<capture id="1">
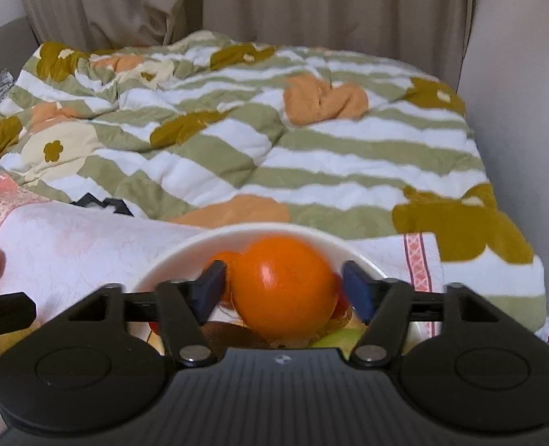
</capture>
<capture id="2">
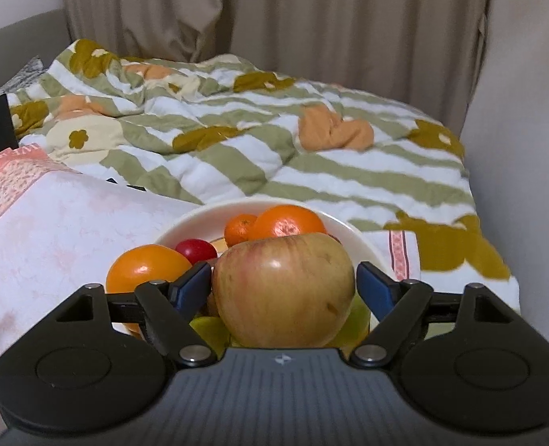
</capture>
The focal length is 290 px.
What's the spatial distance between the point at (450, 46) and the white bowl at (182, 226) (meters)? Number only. 1.278
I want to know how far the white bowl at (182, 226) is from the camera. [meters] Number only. 0.245
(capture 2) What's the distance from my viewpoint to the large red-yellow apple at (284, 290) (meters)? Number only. 0.113
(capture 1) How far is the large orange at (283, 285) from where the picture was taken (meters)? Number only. 0.139
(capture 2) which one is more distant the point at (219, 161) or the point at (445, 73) point at (445, 73)
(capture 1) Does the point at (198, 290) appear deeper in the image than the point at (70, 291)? no
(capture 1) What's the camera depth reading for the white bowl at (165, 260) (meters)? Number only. 0.197
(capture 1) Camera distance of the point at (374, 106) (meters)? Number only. 0.687
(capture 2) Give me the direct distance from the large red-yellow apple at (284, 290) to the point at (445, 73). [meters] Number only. 1.337
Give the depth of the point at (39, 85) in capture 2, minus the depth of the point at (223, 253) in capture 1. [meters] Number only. 0.636
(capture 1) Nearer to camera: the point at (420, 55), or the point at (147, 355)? point at (147, 355)
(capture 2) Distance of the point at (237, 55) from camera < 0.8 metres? no
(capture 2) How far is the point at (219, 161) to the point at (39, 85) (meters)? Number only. 0.976
